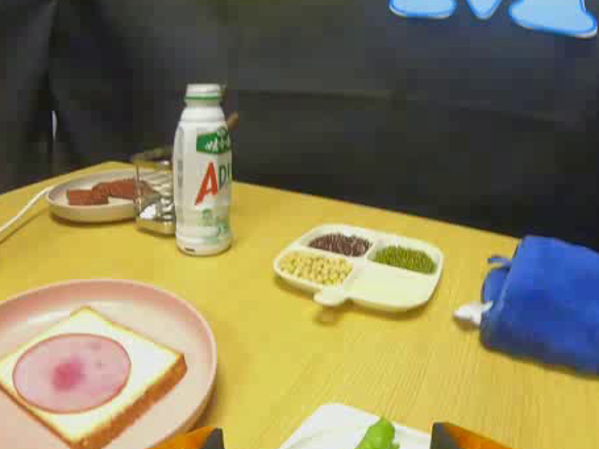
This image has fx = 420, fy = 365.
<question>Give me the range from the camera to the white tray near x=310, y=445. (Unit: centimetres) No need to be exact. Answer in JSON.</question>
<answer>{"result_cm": 19}</answer>
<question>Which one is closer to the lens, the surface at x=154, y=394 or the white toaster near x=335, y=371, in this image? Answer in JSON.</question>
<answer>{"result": null}</answer>
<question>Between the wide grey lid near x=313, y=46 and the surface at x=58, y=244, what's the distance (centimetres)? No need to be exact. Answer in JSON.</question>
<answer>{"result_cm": null}</answer>
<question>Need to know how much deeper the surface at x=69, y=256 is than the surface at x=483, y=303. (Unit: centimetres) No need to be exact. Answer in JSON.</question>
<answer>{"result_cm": 11}</answer>
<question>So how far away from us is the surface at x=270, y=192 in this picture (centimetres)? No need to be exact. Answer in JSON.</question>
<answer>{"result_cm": 68}</answer>
